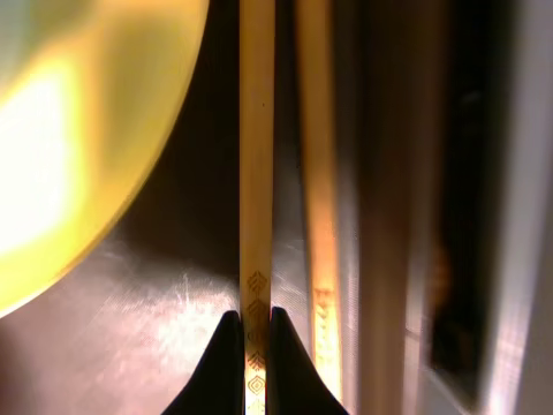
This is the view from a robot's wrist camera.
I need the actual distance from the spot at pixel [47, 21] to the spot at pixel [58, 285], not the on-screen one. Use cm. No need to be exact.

7 cm.

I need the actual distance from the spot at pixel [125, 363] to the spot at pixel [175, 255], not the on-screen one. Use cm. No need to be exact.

4 cm.

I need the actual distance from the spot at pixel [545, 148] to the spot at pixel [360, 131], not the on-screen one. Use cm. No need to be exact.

5 cm.

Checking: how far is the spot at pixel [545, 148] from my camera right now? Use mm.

107 mm.

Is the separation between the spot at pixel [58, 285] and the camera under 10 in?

Yes.

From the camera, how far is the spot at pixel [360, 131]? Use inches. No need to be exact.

4 in.

